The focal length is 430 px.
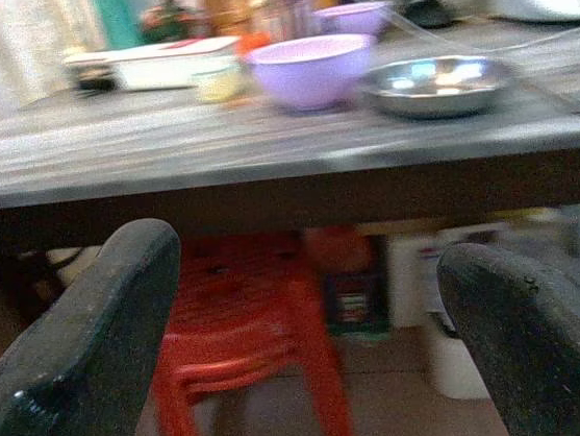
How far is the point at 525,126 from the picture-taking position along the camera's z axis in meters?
0.367

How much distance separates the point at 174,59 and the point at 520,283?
2.268 feet

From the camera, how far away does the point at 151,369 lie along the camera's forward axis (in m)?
0.085

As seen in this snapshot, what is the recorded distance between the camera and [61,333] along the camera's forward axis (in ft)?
0.201

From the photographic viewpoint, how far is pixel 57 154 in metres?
0.507

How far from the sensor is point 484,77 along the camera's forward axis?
1.477 feet

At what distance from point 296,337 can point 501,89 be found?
441 millimetres

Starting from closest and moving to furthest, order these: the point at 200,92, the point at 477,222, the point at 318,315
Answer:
the point at 200,92, the point at 318,315, the point at 477,222

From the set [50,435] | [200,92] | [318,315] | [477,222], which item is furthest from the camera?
[477,222]

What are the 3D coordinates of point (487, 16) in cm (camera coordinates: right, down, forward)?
(40.2, -40.9, 85.8)

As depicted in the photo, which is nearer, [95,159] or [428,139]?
[428,139]

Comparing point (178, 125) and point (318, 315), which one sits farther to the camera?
point (318, 315)

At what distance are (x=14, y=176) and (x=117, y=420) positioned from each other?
1.583ft

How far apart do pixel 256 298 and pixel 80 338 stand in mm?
585

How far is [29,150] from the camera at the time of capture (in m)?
0.535

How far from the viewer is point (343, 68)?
0.440 m

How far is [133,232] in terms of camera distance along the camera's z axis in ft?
0.296

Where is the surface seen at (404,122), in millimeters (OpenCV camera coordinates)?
(111, -92, 412)

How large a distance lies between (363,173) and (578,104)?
0.697ft

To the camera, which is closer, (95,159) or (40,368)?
(40,368)

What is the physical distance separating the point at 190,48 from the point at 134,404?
2.239 feet

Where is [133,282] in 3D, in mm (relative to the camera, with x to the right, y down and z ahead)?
(-27, 11, 74)

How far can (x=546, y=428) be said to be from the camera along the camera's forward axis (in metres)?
0.068
